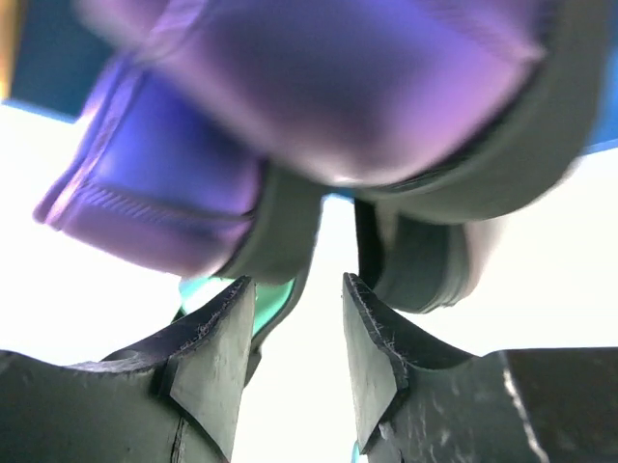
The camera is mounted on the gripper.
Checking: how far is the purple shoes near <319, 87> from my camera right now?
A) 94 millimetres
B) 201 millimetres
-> A) 94 millimetres
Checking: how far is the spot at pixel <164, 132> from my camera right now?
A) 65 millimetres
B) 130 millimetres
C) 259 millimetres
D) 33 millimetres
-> B) 130 millimetres
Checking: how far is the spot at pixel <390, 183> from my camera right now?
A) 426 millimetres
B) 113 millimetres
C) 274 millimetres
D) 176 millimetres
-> B) 113 millimetres
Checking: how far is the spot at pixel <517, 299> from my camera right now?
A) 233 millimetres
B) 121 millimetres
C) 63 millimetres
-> A) 233 millimetres
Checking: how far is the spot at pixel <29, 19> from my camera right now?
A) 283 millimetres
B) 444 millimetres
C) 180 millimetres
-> C) 180 millimetres
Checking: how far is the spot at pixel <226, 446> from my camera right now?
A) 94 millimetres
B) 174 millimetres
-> A) 94 millimetres
